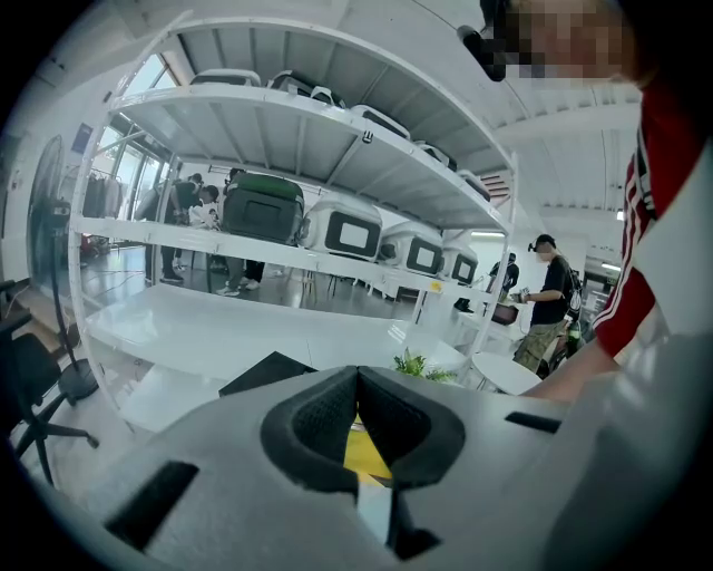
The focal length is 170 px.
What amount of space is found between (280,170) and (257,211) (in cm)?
48.4

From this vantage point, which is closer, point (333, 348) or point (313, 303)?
point (333, 348)

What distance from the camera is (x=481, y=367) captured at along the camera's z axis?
0.711 metres

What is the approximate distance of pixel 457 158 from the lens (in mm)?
869

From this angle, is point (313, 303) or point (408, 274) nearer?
point (408, 274)

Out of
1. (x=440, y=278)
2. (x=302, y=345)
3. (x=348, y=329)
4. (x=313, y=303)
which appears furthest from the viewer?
(x=313, y=303)

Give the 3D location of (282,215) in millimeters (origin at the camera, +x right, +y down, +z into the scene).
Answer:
(-267, -243, 557)

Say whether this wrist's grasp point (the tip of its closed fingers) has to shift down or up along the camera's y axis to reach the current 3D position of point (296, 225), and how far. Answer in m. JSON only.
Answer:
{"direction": "up", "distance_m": 0.272}

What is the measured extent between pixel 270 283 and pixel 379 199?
247.6 cm

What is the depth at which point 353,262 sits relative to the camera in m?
0.470

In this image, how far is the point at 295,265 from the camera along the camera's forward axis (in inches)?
16.28

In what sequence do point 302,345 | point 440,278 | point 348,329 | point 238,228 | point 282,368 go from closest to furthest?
point 282,368 → point 238,228 → point 302,345 → point 440,278 → point 348,329

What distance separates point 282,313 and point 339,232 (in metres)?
0.576

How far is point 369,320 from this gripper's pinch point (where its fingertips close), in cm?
106.2

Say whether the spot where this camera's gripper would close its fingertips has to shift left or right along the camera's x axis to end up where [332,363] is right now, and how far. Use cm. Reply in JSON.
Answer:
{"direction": "left", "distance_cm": 9.7}

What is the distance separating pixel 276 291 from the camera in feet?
8.172

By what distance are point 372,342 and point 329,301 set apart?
1959mm

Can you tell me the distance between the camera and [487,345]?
1.350 m

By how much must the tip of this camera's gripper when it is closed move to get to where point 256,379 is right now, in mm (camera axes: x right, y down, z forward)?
(-239, 173, 216)

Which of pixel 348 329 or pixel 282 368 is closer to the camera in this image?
pixel 282 368

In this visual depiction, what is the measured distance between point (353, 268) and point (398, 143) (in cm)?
41.9

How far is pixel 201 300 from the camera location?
727 mm

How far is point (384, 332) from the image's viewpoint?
99.9cm

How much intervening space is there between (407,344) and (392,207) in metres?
0.896

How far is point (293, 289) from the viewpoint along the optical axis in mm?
2832

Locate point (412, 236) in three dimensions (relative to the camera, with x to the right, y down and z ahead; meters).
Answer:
(0.255, -0.207, 0.722)

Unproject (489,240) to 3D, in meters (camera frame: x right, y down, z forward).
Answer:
(3.427, -1.092, 3.581)
